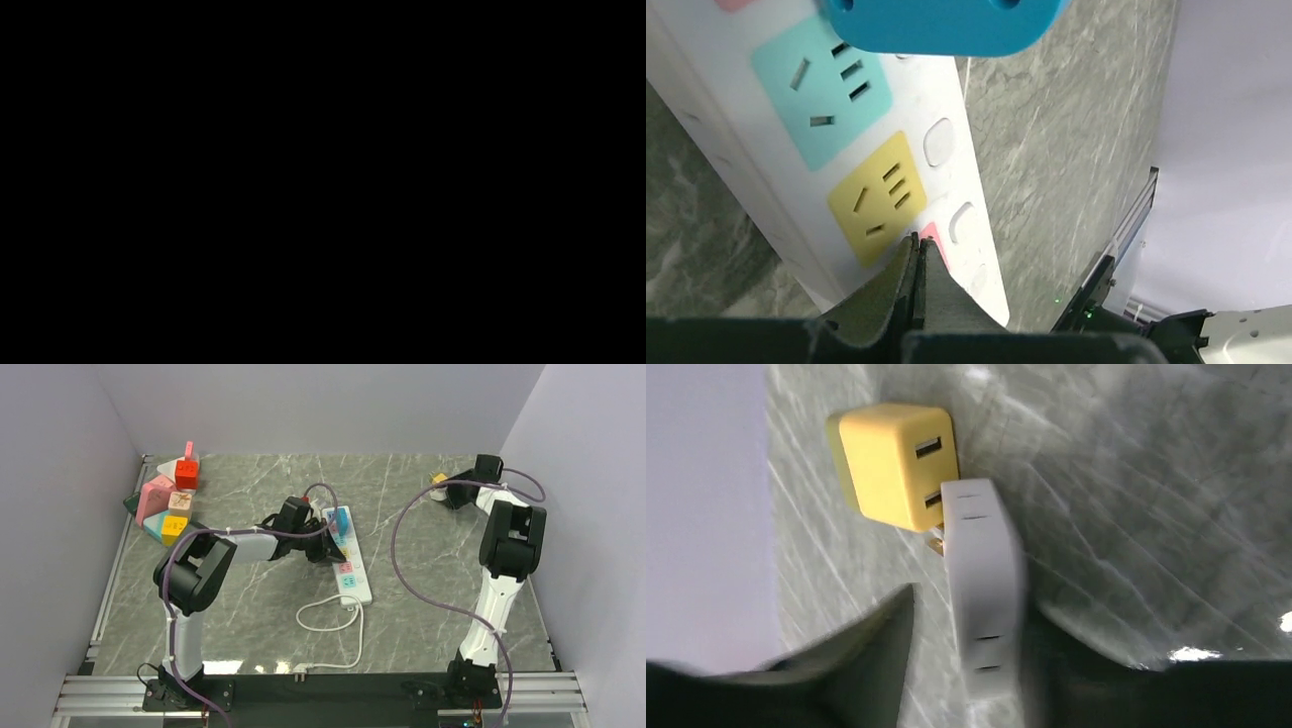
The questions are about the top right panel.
Measure the sideways offset of the strip at column 951, row 149 from the jaws. Round it. Don't use digits.
Answer: one centimetre right
Still short of the strip at column 951, row 149 after the jaws advance 2 centimetres straight ahead? Reply YES or NO.
Answer: YES
